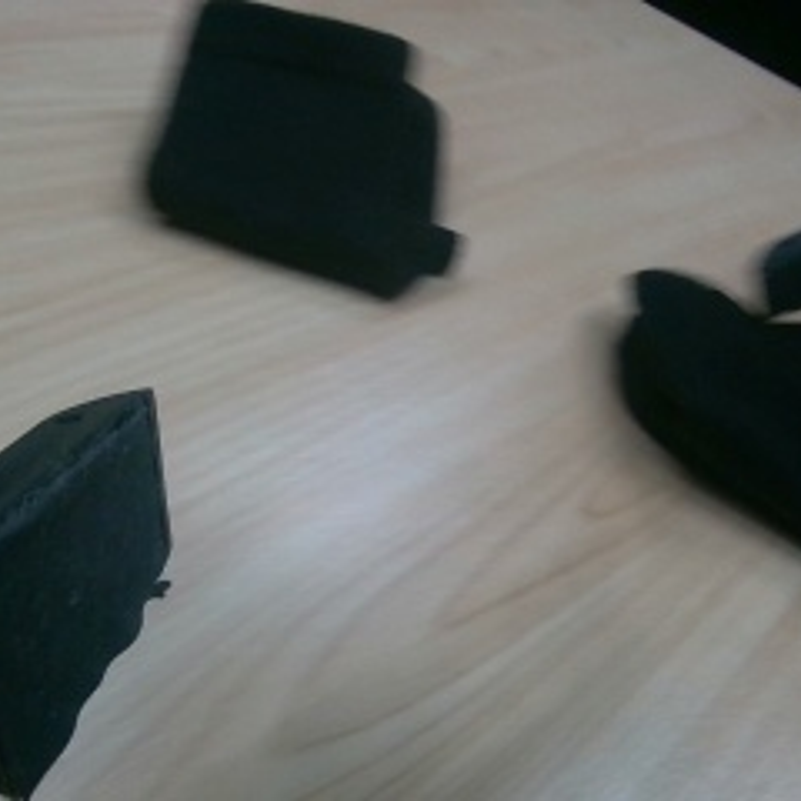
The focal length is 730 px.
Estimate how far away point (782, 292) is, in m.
0.210
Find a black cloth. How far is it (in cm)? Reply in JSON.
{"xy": [292, 175], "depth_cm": 20.4}
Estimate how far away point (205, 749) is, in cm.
11.7
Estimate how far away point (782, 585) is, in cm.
17.5
